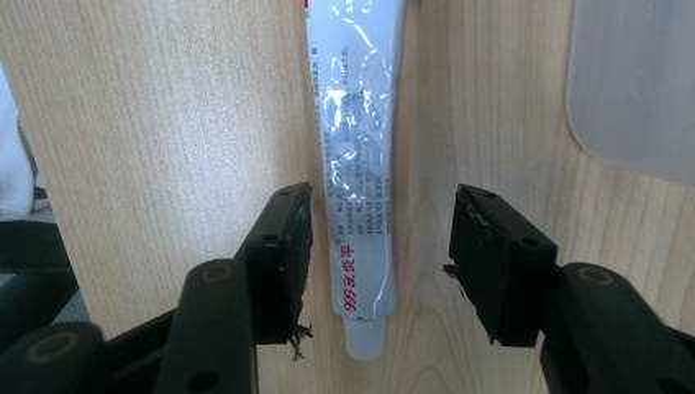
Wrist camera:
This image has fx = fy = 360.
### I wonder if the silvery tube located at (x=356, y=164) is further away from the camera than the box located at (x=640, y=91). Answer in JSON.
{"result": false}

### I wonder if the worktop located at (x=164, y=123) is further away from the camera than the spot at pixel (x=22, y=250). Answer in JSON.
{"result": false}

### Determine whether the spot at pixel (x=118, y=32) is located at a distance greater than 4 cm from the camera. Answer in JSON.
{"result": true}

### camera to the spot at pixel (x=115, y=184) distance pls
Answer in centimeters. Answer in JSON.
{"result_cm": 11.9}

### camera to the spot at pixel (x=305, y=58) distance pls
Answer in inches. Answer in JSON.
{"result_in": 4.4}

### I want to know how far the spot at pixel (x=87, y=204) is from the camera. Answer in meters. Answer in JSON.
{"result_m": 0.121}

